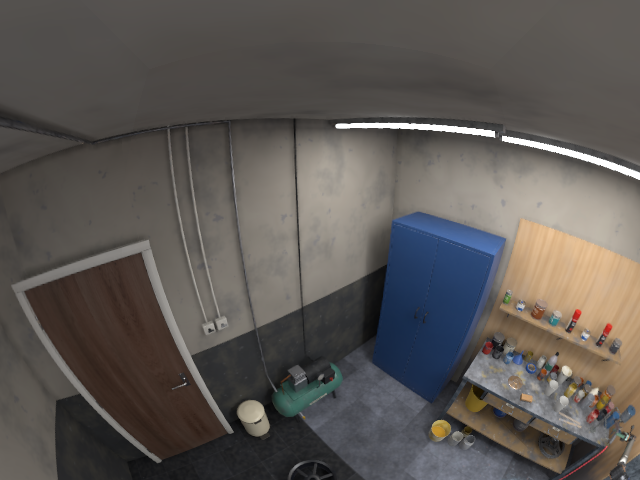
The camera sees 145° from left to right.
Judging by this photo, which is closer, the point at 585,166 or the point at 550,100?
the point at 550,100

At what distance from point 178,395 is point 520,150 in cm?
313.7

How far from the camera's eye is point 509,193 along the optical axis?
61.77 inches

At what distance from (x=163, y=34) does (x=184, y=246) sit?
132.0 centimetres

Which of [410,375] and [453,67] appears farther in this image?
[410,375]

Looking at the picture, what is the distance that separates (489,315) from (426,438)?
1.341 m

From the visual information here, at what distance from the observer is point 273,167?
1553 millimetres

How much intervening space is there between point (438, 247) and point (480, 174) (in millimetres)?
724

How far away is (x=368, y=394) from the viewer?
7.690 ft

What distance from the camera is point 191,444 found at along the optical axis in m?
1.591

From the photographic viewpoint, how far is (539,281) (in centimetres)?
147.6

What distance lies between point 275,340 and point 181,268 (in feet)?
3.496

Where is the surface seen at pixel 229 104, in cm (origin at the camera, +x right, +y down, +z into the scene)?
(-31.1, -46.6, 74.4)

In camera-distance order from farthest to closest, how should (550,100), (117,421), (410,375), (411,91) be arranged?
(410,375)
(117,421)
(411,91)
(550,100)

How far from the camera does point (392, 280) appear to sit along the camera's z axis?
221.5cm

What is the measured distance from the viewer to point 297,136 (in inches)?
62.53

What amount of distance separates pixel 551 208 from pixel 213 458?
353.0cm

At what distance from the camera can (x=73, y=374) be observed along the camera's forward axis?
0.855 m

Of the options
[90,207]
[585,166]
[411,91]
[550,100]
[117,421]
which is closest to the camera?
[550,100]

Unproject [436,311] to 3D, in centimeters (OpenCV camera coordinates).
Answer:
(97.2, 59.7, 189.8)

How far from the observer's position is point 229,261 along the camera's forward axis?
61.09 inches

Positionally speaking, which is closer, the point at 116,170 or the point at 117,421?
the point at 116,170

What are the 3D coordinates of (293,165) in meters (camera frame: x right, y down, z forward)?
(-0.178, -0.501, 1.643)
